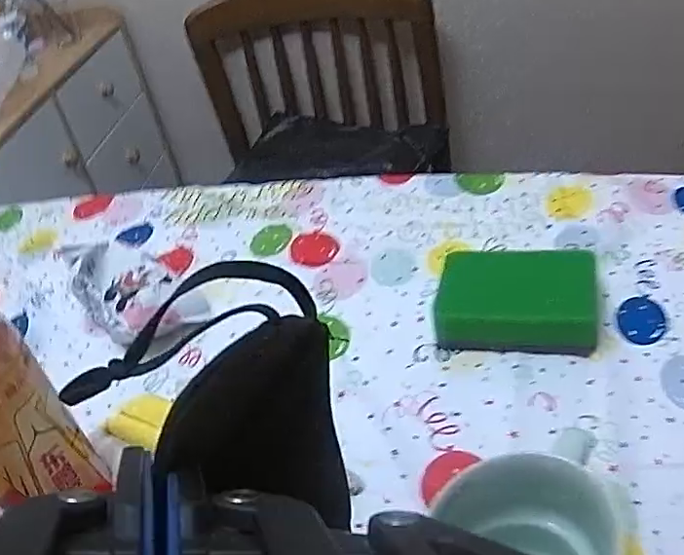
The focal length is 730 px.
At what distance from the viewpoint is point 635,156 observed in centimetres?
123.7

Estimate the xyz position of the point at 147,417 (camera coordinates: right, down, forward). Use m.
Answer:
(-0.111, 0.082, 0.407)

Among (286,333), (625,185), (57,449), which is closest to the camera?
(286,333)

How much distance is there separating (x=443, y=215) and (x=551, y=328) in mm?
172

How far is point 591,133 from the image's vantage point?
1225mm

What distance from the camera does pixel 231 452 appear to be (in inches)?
5.75

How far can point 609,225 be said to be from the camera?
1.699 ft

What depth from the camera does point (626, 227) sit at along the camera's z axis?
1.684ft

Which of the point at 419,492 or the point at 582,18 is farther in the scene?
the point at 582,18

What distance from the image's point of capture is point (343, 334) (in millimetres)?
482

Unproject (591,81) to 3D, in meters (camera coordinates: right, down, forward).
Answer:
(0.442, -0.328, 1.168)

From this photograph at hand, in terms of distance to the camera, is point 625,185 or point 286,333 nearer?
point 286,333

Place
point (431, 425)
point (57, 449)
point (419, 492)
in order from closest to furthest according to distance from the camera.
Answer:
point (57, 449) → point (419, 492) → point (431, 425)

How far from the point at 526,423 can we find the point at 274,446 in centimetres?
27.5

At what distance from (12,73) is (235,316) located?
23.89 inches

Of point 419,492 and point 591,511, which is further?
point 419,492

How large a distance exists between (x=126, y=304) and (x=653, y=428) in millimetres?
359

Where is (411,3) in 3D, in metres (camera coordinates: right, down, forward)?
(0.118, -0.402, 1.028)

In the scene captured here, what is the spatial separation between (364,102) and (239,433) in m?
1.13

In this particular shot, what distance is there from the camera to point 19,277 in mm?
611

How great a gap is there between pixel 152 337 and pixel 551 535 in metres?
0.30

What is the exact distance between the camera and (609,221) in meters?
0.52

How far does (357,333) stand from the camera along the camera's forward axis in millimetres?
480
